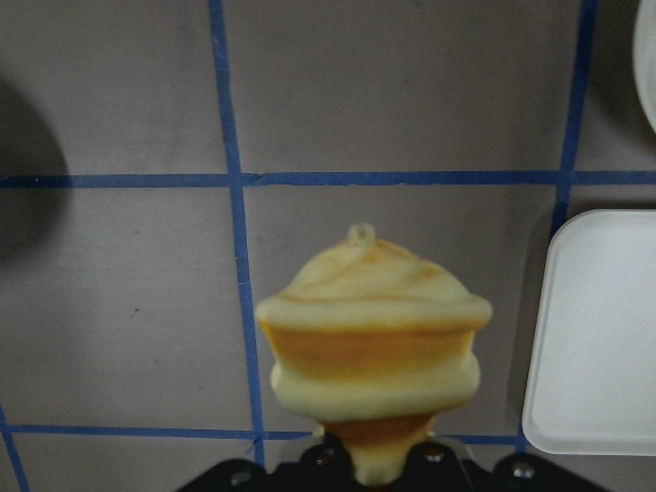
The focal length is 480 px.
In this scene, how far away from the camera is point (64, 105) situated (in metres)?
0.339

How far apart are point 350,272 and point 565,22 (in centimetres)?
28.2

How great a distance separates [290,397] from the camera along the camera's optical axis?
0.417 ft

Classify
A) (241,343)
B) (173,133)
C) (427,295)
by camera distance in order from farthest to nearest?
(241,343), (173,133), (427,295)

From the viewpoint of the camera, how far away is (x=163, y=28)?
0.317 m

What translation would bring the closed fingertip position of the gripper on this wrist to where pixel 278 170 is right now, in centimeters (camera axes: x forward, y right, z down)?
(18.9, -5.0, -11.3)

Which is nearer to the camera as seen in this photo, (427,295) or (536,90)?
(427,295)

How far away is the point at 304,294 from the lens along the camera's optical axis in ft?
0.371

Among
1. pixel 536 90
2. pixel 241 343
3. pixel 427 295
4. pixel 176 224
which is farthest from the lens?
pixel 241 343

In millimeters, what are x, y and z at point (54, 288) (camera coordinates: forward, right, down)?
(394, -228, 35)

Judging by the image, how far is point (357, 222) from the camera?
0.360 meters

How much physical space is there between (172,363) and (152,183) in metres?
0.160

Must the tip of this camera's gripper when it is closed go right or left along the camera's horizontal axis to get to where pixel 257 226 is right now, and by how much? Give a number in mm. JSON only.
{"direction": "left", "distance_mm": 67}

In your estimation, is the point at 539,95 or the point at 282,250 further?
the point at 282,250

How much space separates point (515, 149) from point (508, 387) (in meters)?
0.205

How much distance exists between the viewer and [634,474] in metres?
0.436

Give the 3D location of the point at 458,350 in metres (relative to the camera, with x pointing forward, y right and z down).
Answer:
(0.124, 0.034, 0.027)

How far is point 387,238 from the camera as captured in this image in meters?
0.363

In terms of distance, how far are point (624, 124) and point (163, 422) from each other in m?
0.447

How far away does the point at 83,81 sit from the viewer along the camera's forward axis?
1.089 feet

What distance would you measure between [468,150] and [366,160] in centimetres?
7.2

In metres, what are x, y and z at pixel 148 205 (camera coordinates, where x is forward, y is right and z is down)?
(0.363, -0.139, -0.031)

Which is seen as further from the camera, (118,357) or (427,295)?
(118,357)

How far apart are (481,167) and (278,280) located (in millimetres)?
176

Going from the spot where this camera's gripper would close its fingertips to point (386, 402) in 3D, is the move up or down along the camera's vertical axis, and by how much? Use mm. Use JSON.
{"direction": "up", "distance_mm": 18}

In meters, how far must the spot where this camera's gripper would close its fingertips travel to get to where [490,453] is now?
0.333

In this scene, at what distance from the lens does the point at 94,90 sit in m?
0.334
